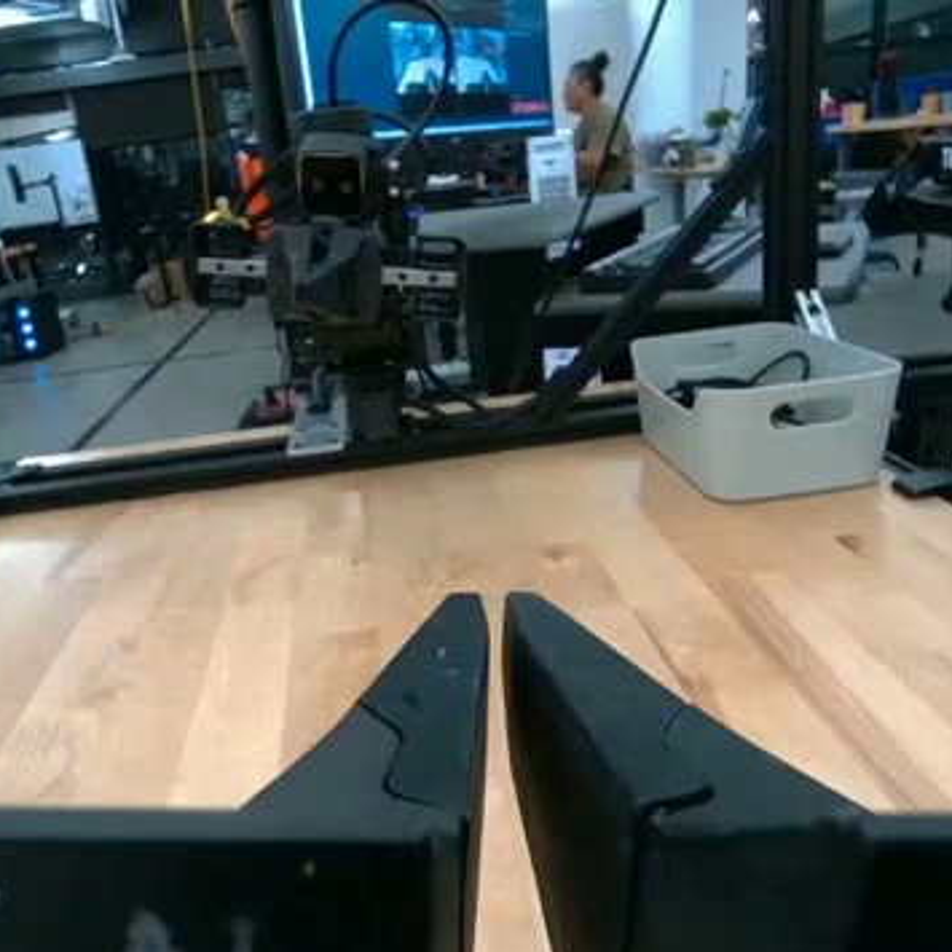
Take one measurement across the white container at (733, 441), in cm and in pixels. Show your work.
Physical size: about 18.7 cm
Edge pixels: (643, 426), (893, 394)
Size in pixels = sqrt((893 - 643)^2 + (426 - 394)^2) = 252 px
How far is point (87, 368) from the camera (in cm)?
504.6
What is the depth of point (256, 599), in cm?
54.9
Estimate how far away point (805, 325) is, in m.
0.72
